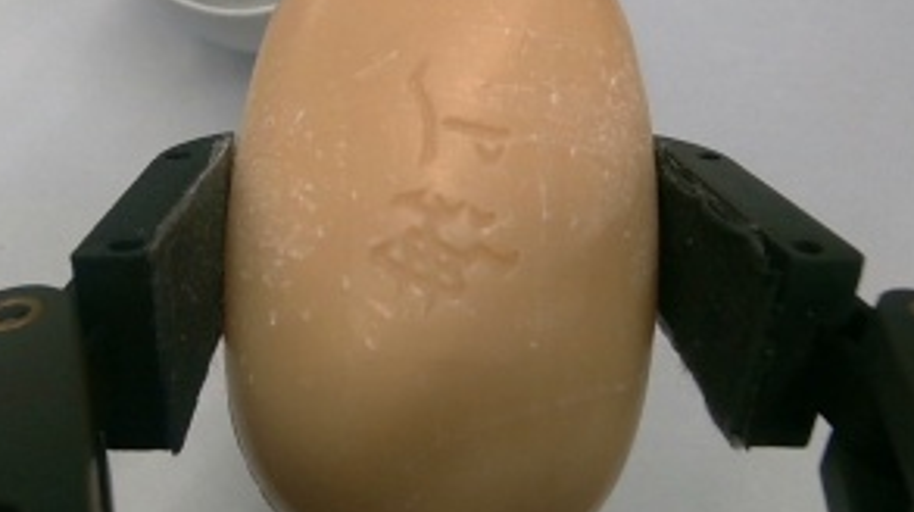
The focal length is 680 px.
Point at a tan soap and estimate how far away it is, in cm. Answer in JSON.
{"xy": [441, 210], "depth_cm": 8.0}
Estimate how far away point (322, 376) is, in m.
0.080
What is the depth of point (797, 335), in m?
0.074
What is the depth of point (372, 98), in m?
0.087
